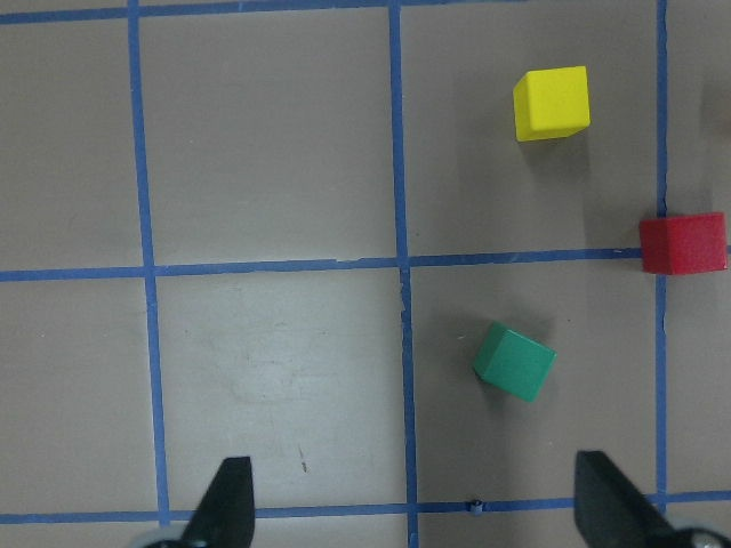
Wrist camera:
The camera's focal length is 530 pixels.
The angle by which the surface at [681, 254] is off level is 4°.
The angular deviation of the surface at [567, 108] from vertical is 89°.
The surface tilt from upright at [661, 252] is 2°.
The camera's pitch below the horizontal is 87°.
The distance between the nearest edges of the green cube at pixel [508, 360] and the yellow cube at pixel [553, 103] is 6.5 inches.
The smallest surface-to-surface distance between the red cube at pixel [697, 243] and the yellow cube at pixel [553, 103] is 4.0 inches.
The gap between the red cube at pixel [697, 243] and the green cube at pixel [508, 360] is 4.7 inches.
